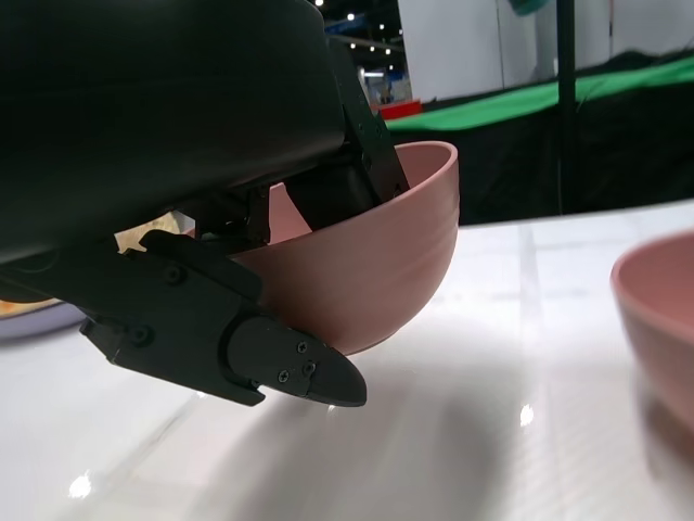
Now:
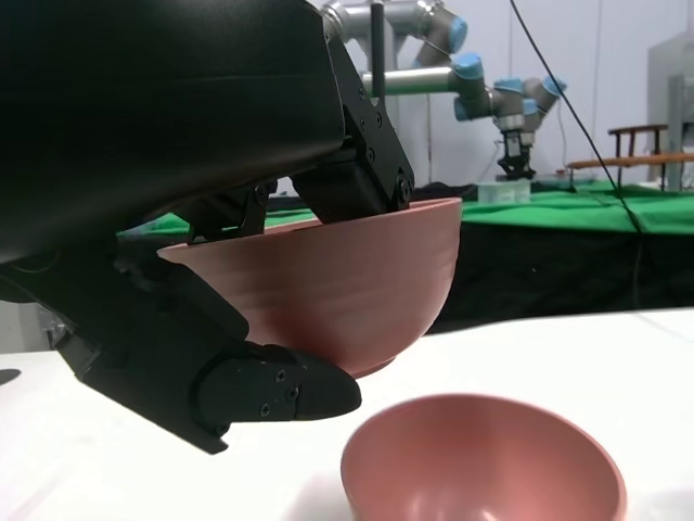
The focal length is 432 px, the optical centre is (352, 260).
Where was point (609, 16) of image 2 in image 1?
out of view
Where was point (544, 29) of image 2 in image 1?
out of view
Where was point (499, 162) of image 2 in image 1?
out of view
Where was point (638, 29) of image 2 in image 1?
out of view
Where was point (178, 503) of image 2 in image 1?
[381, 355]
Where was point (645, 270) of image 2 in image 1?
out of view
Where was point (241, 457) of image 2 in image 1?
[439, 321]
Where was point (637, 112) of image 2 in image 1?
out of view
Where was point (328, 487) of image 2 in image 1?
[552, 348]
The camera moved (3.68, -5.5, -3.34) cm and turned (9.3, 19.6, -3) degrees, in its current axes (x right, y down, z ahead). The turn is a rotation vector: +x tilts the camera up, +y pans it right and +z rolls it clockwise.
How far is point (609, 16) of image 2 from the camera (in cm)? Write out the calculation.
Same point in image 1: out of view, so can't triangulate
Estimated depth ≈ 204.8 cm
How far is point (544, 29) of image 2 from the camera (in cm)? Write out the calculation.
Same point in image 1: out of view, so can't triangulate
Estimated depth ≈ 206.2 cm
